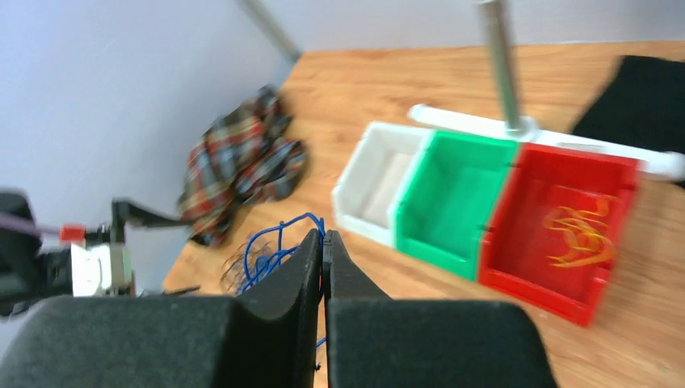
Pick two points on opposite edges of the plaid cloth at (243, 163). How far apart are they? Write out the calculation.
Physical size ≈ 26.6 cm
Edge pixels: (178, 210), (282, 136)
Size in the image = sqrt((282 - 178)^2 + (210 - 136)^2) = 128 px
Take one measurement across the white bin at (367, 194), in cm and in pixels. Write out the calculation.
Physical size ≈ 18.4 cm
Edge pixels: (358, 234), (396, 125)
Size in the image = sqrt((396 - 358)^2 + (234 - 125)^2) = 115 px
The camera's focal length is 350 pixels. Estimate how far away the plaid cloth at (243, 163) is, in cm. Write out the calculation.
Depth = focal length * physical size / size in the image = 350 * 26.6 / 128 = 72.7 cm
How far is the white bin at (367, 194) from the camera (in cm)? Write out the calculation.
Depth = focal length * physical size / size in the image = 350 * 18.4 / 115 = 56.0 cm
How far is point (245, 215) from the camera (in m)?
0.769
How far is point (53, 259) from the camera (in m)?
0.374
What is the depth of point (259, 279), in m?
0.665
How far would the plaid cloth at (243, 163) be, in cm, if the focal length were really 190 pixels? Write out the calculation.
Depth = focal length * physical size / size in the image = 190 * 26.6 / 128 = 39.5 cm
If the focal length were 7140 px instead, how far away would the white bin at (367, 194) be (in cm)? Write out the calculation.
Depth = focal length * physical size / size in the image = 7140 * 18.4 / 115 = 1142.4 cm
